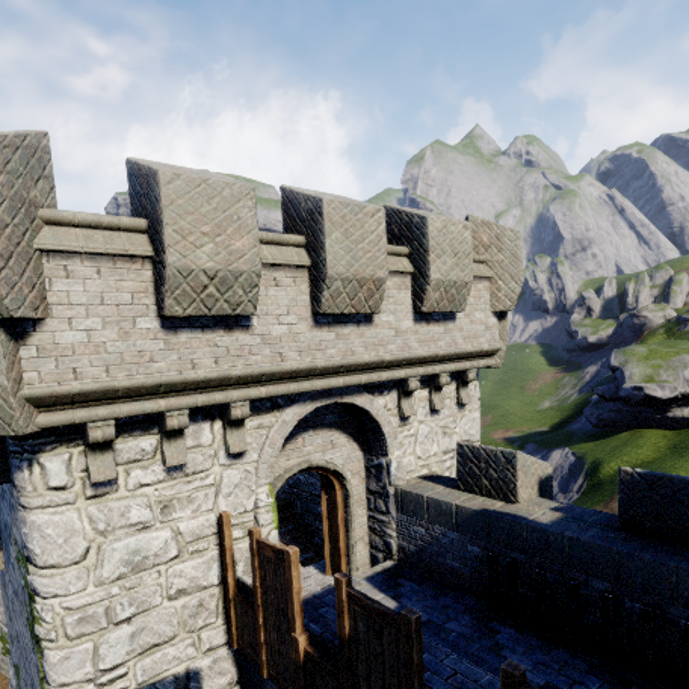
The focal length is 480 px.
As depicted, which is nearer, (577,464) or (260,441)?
(260,441)

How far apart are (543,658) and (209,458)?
19.1ft

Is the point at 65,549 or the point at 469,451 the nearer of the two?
the point at 65,549

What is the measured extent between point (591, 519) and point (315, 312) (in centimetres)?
564

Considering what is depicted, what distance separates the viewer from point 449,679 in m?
4.99

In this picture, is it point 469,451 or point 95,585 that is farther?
point 469,451

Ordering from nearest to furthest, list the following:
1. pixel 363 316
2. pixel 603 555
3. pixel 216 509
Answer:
pixel 603 555 < pixel 216 509 < pixel 363 316

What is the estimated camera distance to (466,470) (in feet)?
30.3

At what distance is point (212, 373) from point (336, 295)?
7.96 feet

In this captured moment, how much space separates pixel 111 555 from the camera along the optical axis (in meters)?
6.49

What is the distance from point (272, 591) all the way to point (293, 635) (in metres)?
0.68

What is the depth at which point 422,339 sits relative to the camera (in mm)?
10008

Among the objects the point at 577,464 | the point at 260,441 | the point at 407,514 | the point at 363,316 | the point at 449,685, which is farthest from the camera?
the point at 577,464

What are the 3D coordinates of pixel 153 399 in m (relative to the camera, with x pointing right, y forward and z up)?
(-2.65, 6.64, -0.78)

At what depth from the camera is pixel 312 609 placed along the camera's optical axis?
257 inches

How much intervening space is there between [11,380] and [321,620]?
486cm

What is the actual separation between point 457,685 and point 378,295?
19.5 ft

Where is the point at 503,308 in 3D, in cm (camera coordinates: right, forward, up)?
(375, 1152, 79)

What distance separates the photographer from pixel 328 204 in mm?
7880

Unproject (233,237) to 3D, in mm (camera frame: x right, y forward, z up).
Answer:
(-1520, 6793, 1428)

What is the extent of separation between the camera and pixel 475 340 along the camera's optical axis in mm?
11163

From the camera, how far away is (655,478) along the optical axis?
673 centimetres

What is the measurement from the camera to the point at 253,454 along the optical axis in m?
7.97
